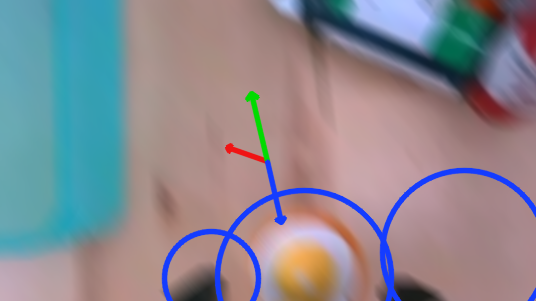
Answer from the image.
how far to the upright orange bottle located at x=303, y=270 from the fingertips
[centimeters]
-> 0.6 cm
